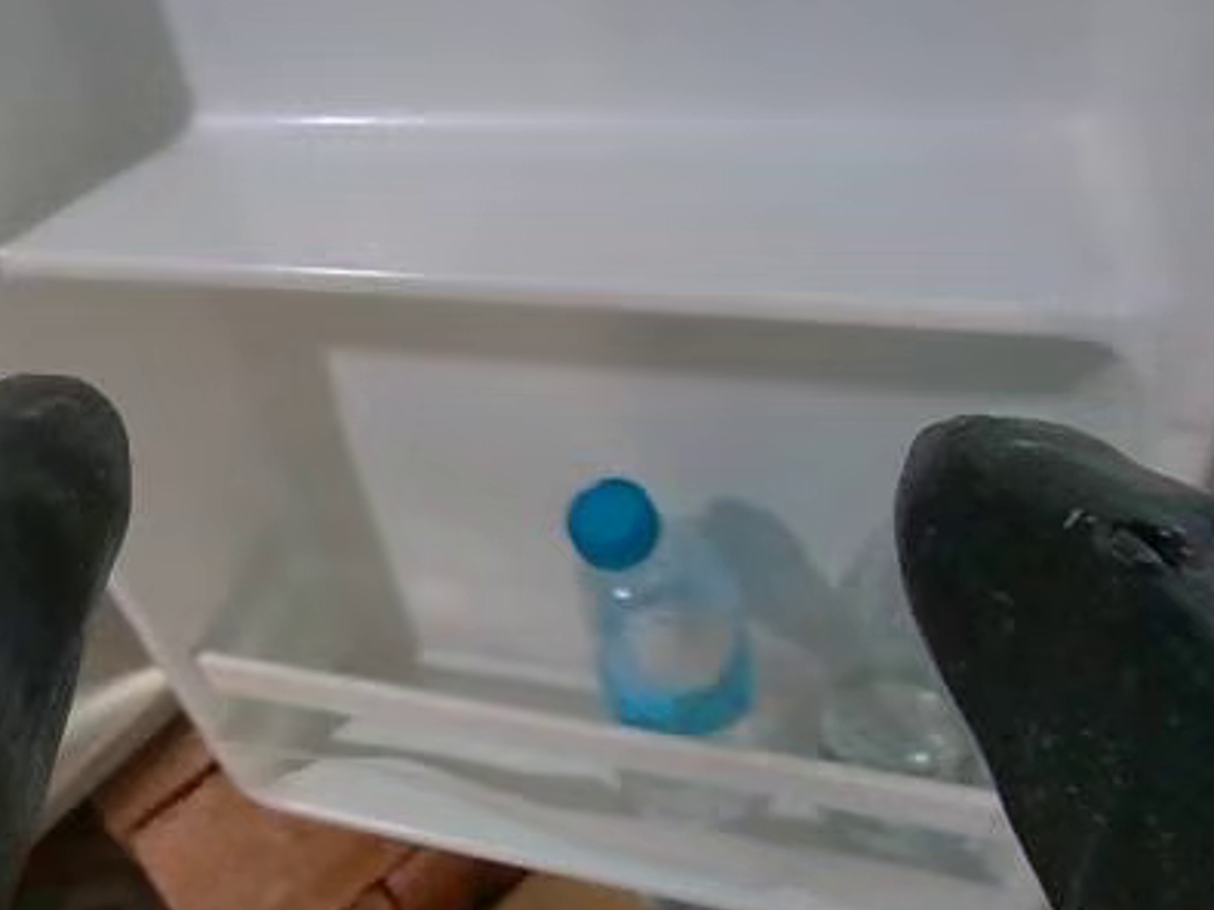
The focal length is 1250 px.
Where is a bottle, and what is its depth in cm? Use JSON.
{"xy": [674, 650], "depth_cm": 45.3}
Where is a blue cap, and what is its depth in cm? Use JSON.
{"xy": [613, 514], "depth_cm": 42.2}
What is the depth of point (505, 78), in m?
0.362
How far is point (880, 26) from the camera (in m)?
0.312
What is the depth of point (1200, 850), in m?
0.066
